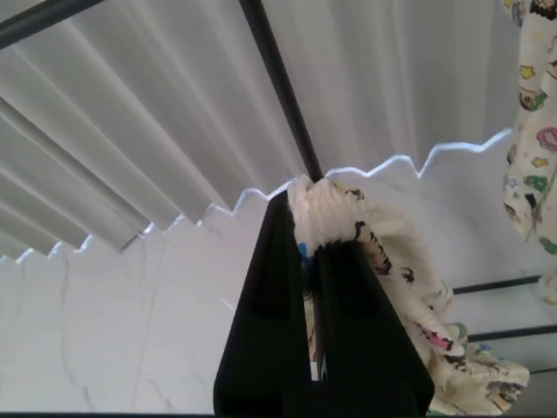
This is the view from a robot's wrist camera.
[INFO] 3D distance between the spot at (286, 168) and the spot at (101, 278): 3.1 feet
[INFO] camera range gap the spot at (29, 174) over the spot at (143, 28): 1.1 feet
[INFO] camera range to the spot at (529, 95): 1.8 feet
